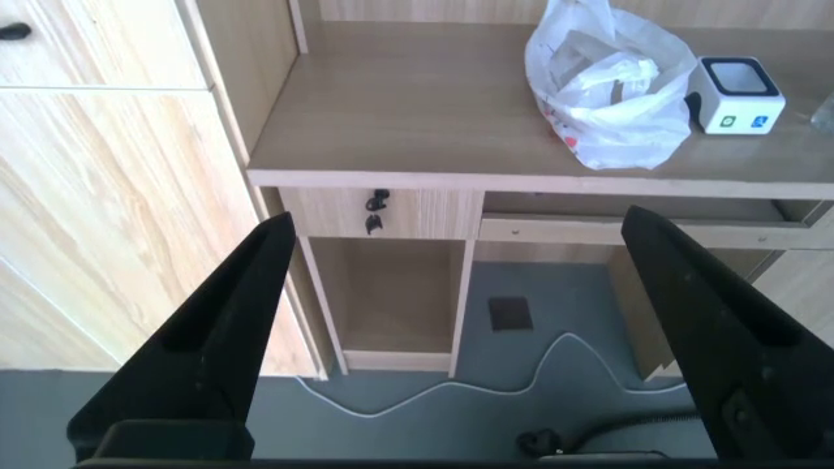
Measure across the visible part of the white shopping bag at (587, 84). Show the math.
Physical size ≈ 19.4 cm
Opposite edges: (529, 84), (687, 84)
Size in the image = 687 − 529 = 158 px
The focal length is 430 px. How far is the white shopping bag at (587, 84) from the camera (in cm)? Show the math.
Depth = focal length × physical size / size in the image = 430 × 19.4 / 158 = 52.8 cm
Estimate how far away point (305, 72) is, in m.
0.676
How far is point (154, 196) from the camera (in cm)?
55.6
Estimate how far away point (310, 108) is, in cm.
61.1
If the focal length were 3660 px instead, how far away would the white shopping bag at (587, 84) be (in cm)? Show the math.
Depth = focal length × physical size / size in the image = 3660 × 19.4 / 158 = 449.4 cm
